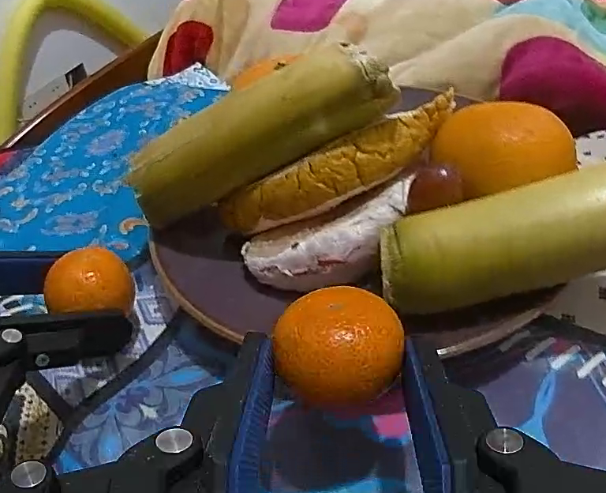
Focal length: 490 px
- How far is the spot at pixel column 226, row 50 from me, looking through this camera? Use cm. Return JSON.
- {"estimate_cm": 62.4}
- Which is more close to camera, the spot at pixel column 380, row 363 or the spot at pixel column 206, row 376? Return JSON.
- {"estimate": "spot at pixel column 380, row 363"}
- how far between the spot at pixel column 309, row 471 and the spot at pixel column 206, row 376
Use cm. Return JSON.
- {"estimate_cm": 5.4}
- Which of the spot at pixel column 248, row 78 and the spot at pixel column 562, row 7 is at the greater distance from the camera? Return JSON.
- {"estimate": "spot at pixel column 562, row 7"}
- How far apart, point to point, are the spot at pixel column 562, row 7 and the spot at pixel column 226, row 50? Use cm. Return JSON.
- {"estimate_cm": 43.2}
